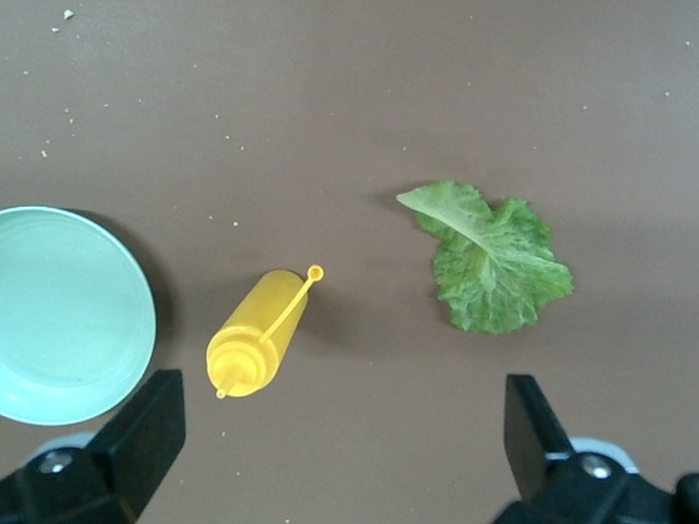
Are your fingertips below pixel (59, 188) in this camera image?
Yes
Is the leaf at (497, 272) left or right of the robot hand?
right
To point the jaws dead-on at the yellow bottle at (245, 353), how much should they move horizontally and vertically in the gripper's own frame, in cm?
7.6 to the left, 6.6 down
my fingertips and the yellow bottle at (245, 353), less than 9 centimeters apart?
No
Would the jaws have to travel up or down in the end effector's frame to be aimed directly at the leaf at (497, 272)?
down
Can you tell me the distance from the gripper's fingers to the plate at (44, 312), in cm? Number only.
44.8
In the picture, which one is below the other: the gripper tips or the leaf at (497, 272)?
The gripper tips
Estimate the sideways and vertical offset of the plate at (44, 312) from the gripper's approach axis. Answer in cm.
29.6 to the left, 9.2 down
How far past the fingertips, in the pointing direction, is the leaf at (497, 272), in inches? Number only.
12.0
